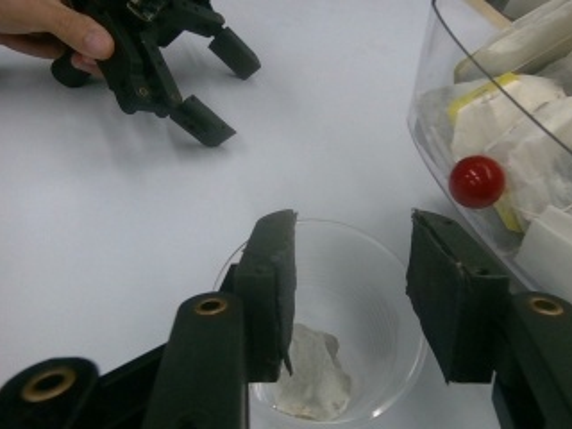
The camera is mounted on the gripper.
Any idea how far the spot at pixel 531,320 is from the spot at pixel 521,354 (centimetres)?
0.6 centimetres
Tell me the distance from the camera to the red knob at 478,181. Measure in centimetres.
11.8 centimetres
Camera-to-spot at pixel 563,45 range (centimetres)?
15.6 centimetres
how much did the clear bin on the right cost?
i can't tell its price from a photo.
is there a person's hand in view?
yes, part of a hand shows in the top left corner.
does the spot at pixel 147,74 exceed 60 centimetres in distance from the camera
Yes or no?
no
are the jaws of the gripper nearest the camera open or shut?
they're open, with a wide gap between them.
